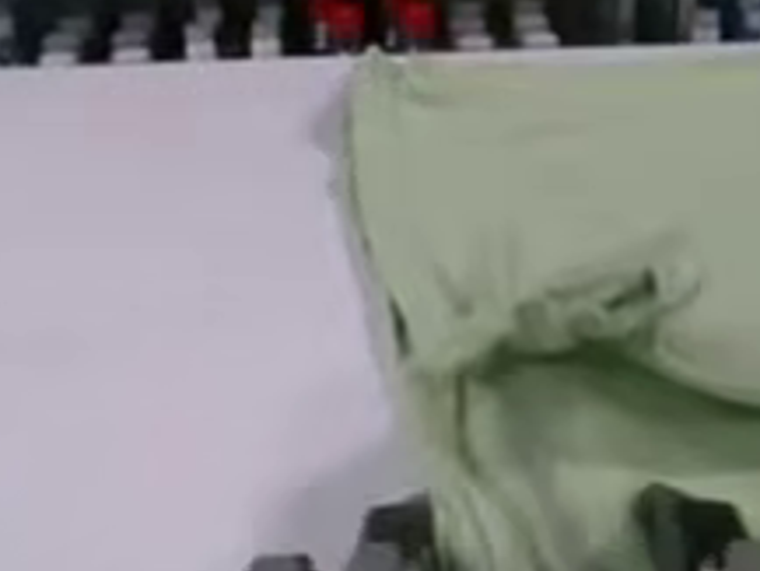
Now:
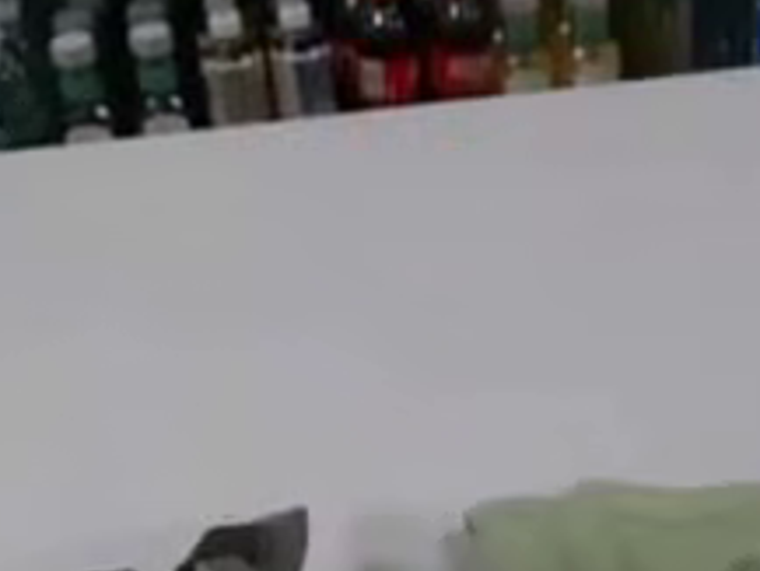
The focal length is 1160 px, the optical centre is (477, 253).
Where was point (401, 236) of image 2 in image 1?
[275, 144]
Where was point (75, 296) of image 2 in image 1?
[4, 166]
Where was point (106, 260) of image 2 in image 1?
[34, 146]
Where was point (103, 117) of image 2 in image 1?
hidden
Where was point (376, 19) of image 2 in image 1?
hidden
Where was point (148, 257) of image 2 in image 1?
[69, 146]
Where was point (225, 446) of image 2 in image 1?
[102, 262]
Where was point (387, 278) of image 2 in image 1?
[256, 168]
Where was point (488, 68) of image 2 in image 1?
hidden
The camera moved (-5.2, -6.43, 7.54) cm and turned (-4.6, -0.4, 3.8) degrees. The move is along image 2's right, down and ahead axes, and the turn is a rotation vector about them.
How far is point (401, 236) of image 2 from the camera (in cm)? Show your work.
Same point in image 1: (275, 144)
Lens distortion: small
With the camera's turn undone = (275, 144) rotated by (4.6, 0.4, -3.8) degrees = (271, 63)
Shift in y = 63 - 236 = -173 px
Pixels from centre = 63 - 253 = -190 px
Depth = (focal length * move down - pixels from centre * move ahead) / shift = (1160 * (-6.43) - (-190) * 7.54) / (-173) = (-7458.8 - (-1432.6)) / (-173) = -6026.2 / (-173) = 34.8 cm
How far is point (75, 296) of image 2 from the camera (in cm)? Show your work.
Same point in image 1: (4, 166)
Lens distortion: small
With the camera's turn undone = (4, 166) rotated by (4.6, 0.4, -3.8) degrees = (2, 104)
Shift in y = 104 - 296 = -192 px
Pixels from centre = 104 - 253 = -149 px
Depth = (focal length * move down - pixels from centre * move ahead) / shift = (1160 * (-6.43) - (-149) * 7.54) / (-192) = (-7458.8 - (-1123.46)) / (-192) = -6335.34 / (-192) = 33.0 cm
